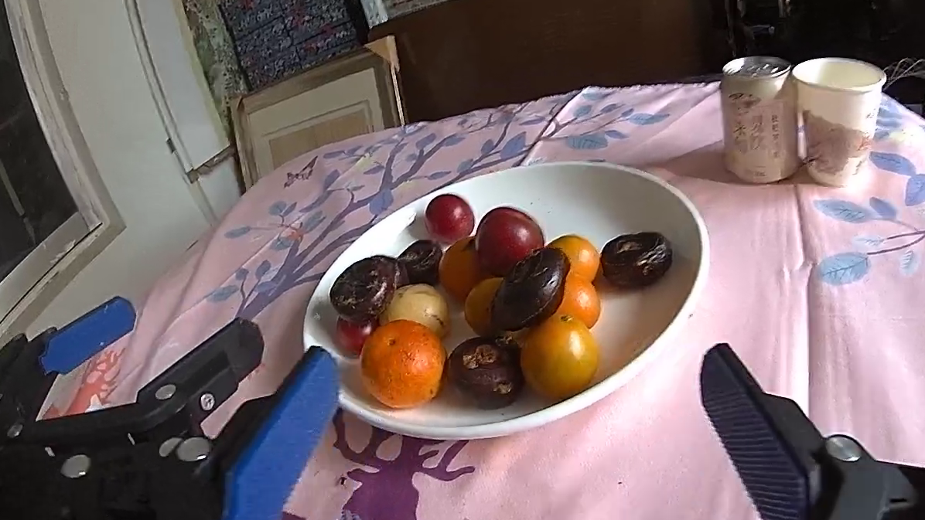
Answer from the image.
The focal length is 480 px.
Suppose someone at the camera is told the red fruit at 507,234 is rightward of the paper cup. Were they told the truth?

No

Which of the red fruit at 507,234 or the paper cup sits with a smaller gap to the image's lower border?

The red fruit

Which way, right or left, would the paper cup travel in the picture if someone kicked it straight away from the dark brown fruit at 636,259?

Right

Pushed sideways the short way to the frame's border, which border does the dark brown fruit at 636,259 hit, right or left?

Right

